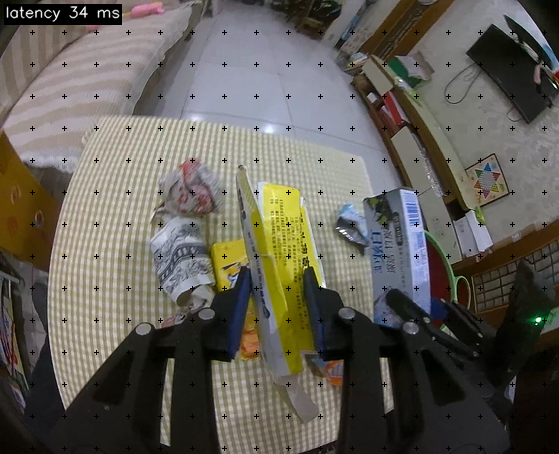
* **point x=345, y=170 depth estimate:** 0.405 m
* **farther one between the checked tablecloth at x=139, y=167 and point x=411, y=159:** Point x=411, y=159
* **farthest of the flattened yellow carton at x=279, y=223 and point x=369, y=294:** Point x=369, y=294
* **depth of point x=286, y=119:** 1.105 m
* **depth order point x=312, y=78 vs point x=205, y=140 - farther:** Point x=312, y=78
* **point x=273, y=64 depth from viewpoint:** 1.360 m
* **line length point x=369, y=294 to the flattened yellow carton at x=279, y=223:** 0.259 m
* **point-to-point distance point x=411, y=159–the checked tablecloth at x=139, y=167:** 1.468 m
